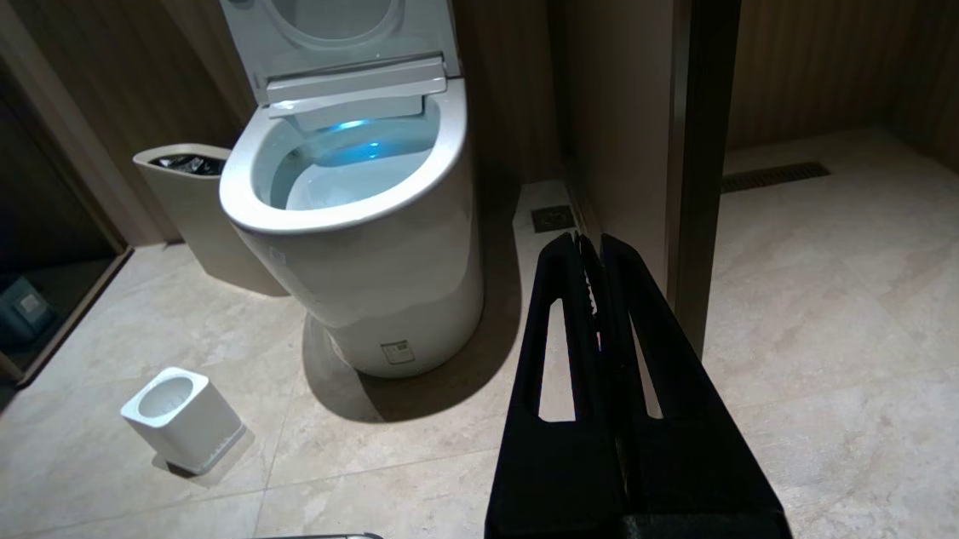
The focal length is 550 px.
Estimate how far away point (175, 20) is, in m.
1.145
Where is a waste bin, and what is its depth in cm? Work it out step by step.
Position in the image: (180, 188)
Edges: (175, 144), (267, 294)
Apparent span = sqrt((267 - 175)^2 + (294 - 144)^2) = 176 px
Actual span: about 38.5 cm
Distance = focal length * actual span / apparent span = 550 * 38.5 / 176 = 120.3 cm
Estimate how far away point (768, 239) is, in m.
1.169
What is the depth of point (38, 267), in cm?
143.8
